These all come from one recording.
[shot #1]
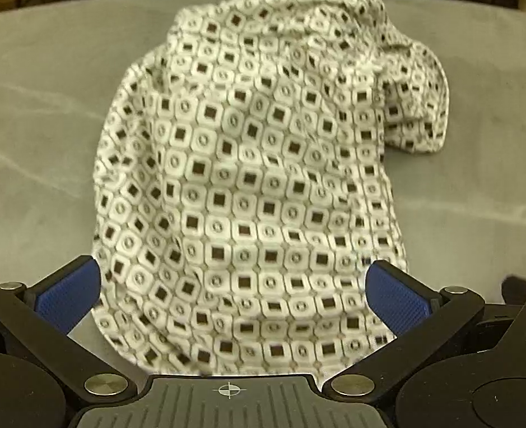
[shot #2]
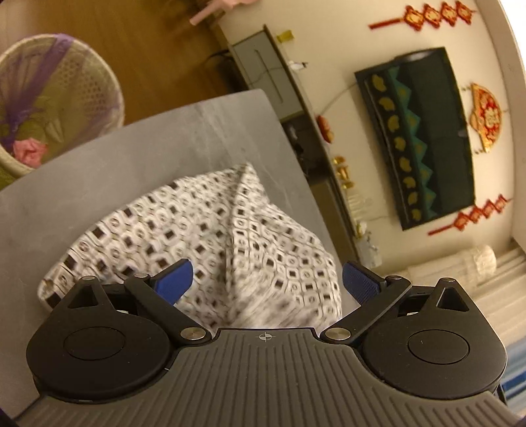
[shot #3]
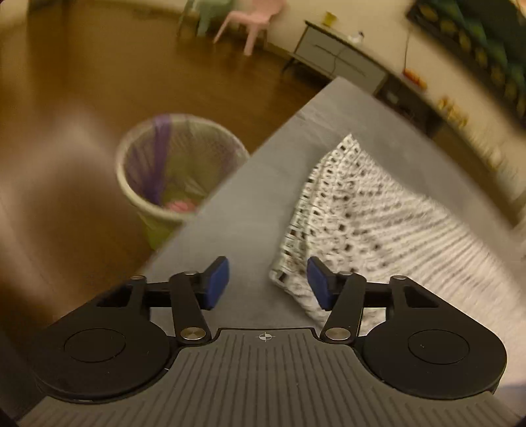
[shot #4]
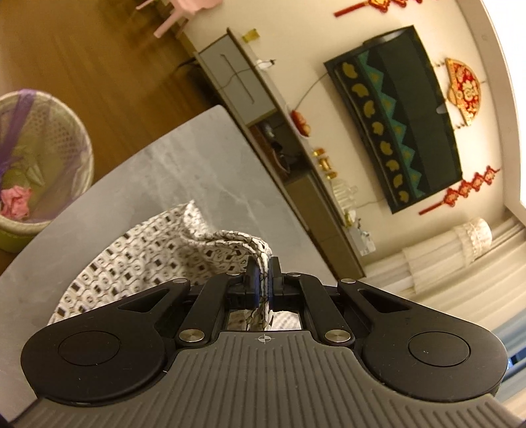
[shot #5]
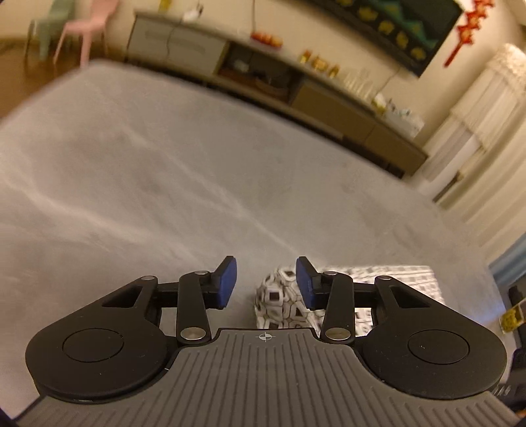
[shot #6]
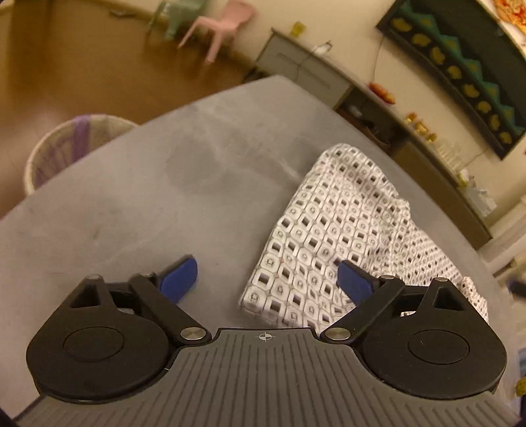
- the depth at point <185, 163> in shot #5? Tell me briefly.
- 26.7 cm from the camera.
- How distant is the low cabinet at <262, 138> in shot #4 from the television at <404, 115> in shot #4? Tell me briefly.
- Roughly 117.8 cm in a straight line.
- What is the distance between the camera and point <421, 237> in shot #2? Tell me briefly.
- Roughly 217.5 cm from the viewpoint.
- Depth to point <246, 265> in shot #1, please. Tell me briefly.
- Around 22.7 cm.
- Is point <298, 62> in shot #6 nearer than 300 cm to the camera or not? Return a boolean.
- True
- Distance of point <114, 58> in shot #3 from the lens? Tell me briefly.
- About 107.4 cm from the camera.
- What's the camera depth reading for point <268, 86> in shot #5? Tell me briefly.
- 147.5 cm from the camera.
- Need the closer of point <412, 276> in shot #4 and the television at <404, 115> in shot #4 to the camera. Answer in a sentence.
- The television at <404, 115> in shot #4 is nearer.
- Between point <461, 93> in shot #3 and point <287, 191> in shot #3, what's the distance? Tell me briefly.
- approx 211.2 cm
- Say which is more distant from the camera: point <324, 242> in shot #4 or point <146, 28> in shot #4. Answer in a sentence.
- That's point <324, 242> in shot #4.
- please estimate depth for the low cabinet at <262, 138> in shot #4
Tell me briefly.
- Roughly 173.9 cm.
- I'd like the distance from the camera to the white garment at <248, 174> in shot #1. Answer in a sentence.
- It's about 23.2 cm away.
